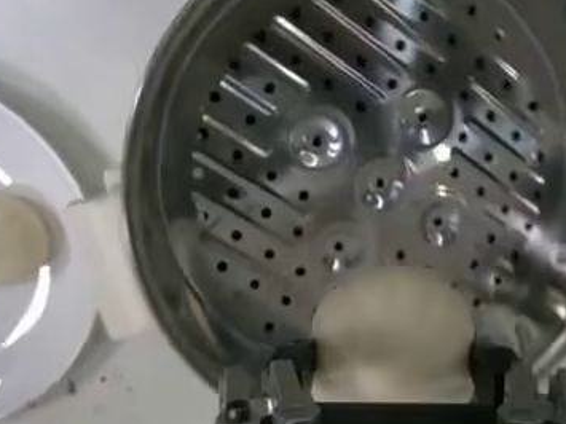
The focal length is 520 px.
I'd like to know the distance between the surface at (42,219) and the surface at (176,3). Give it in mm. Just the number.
209
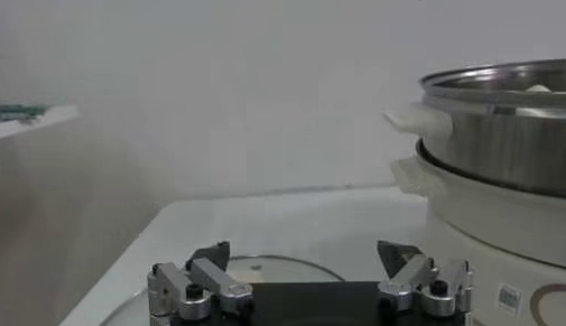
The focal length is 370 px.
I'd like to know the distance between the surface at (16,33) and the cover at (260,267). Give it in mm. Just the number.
597
